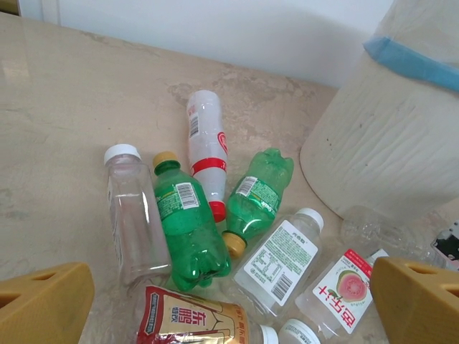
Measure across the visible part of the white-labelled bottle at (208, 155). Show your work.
Real size ≈ 5.2 cm
Edge pixels: (188, 156), (226, 155)
Size in pixels = √((226 − 188)² + (156 − 155)²) = 38 px
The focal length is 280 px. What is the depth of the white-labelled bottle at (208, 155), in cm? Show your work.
Distance = focal length × real size / size in pixels = 280 × 5.2 / 38 = 38.3 cm
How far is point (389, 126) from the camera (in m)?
0.333
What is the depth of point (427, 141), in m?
0.314
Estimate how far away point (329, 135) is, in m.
0.421
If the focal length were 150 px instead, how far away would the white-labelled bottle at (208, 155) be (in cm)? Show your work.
Distance = focal length × real size / size in pixels = 150 × 5.2 / 38 = 20.5 cm
